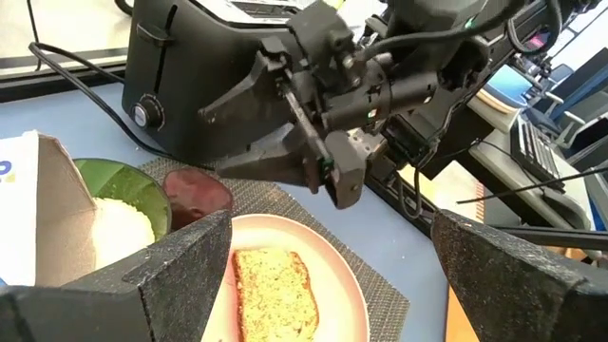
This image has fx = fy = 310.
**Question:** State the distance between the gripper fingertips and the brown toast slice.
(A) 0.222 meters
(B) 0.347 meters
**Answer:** (A)

